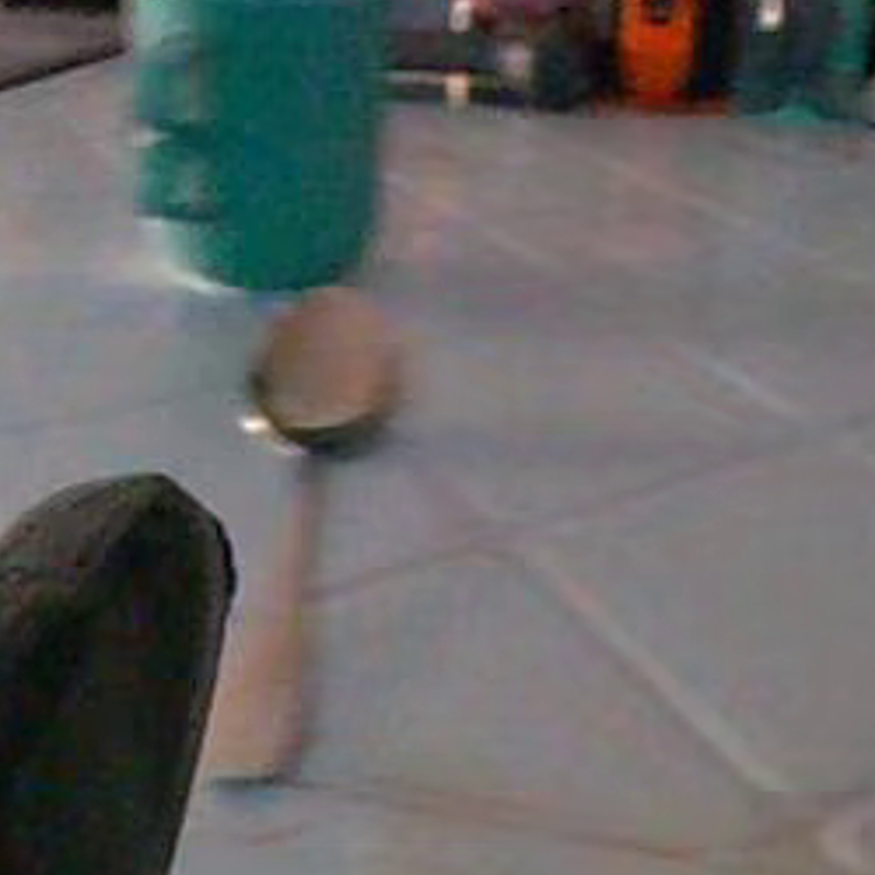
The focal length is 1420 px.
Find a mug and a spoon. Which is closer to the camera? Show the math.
Mug: pixel (295, 204), depth ≈ 43.7 cm
Spoon: pixel (327, 372), depth ≈ 36.4 cm
Depths: 36.4 < 43.7
Closer to the camera: spoon
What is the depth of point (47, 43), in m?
0.861
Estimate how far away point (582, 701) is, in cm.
25.9
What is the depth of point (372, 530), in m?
0.315
